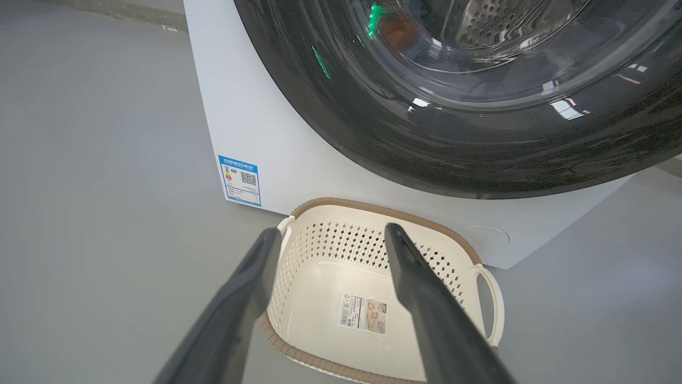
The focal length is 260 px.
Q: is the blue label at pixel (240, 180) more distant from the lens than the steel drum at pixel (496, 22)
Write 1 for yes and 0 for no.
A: 1
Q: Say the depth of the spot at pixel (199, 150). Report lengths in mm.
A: The camera is 620 millimeters from the spot at pixel (199, 150).
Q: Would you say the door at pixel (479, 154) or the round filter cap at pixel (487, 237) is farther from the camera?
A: It would be the round filter cap.
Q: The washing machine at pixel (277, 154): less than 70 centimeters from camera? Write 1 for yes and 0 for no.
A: 1
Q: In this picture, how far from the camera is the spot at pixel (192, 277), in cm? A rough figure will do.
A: 43 centimeters.
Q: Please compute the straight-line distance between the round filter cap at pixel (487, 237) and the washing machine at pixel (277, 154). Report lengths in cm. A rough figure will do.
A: I get 39 centimeters.
